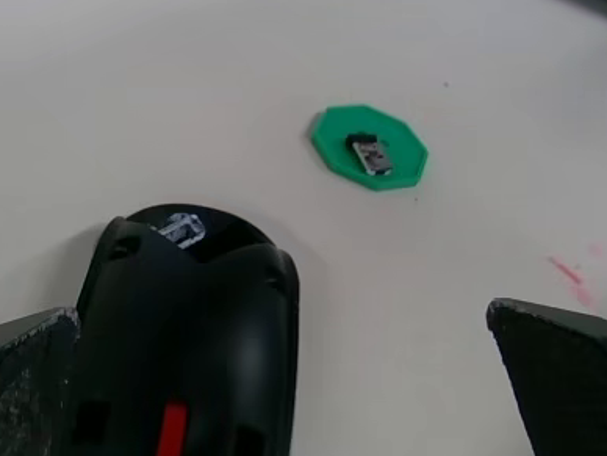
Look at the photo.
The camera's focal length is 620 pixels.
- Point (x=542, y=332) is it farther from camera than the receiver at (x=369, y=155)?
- nope
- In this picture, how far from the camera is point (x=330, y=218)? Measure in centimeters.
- I'd estimate 22.2 centimeters.
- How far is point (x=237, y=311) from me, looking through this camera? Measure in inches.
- That's 6.1 inches.
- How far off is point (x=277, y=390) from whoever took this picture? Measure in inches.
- About 5.9 inches.
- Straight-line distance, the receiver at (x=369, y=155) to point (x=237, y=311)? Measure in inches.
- About 4.3 inches, straight-line.
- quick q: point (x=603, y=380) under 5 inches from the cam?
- yep
